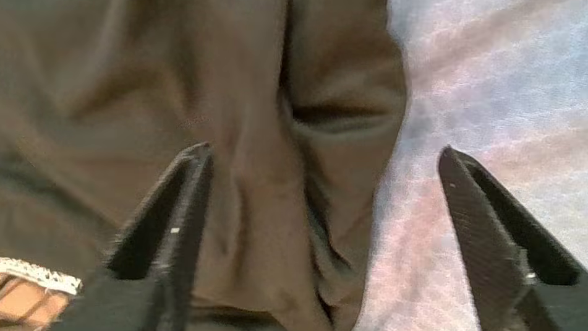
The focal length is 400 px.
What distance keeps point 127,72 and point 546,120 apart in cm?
17.4

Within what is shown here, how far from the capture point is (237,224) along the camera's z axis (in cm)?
18.7

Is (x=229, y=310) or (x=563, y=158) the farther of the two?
(x=229, y=310)

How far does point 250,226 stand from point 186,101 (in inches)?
2.60

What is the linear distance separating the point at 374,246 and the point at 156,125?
119 millimetres

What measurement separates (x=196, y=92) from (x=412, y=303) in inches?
5.38

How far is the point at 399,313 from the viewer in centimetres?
18.5

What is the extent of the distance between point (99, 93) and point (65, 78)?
0.026m

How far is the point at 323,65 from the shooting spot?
0.504 ft

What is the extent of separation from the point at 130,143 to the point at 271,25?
10.0 centimetres

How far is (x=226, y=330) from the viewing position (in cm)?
22.4

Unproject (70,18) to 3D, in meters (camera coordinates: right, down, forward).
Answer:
(-0.109, -0.072, 0.192)

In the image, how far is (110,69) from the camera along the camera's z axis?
0.598 feet

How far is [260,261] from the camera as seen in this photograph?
0.639ft

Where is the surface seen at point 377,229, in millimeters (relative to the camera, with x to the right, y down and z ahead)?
(36, 27, 172)

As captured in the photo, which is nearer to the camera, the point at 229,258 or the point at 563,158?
the point at 563,158

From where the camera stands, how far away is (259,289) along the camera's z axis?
204 millimetres

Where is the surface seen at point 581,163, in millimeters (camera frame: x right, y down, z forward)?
(98, -1, 135)

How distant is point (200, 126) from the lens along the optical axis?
190mm

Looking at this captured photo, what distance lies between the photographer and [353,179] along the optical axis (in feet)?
0.541
